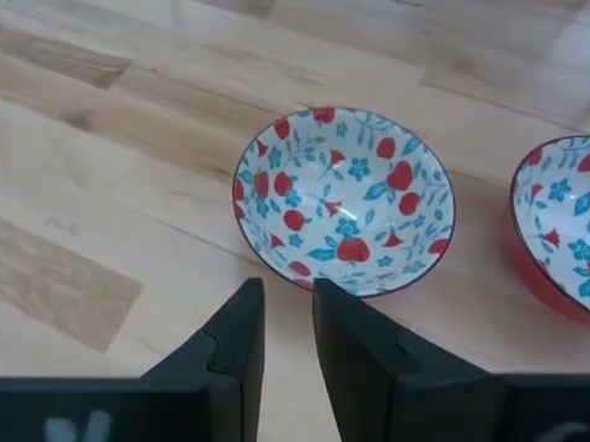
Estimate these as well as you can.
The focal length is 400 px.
**Question:** State whether the floral bowl near 344,204 appears left or right of the gripper. Tell me briefly.
**Answer:** My answer: right.

**Question:** How far does the arm still need to advance before the fingertips are even with the floral bowl near 344,204, in cm? Round it. Tell me briefly.
**Answer:** Approximately 16 centimetres.

